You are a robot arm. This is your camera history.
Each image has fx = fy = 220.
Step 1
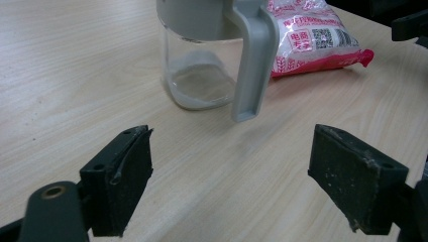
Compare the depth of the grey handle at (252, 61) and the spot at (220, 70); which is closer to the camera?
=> The grey handle at (252, 61), by the look of it.
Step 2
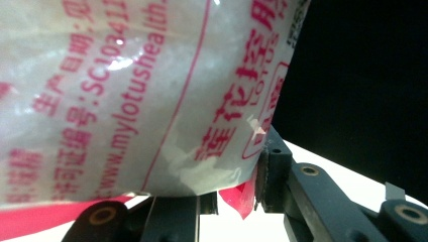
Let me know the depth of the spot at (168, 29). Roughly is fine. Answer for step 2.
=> 0.05 m, roughly.
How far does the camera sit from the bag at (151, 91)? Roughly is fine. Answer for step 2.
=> Depth: 0.05 m.
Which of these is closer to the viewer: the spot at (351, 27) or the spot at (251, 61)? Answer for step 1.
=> The spot at (251, 61) is closer to the camera.
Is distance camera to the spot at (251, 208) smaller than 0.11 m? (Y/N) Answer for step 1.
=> N
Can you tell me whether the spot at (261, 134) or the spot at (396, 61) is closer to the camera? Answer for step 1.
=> I'd say the spot at (261, 134).
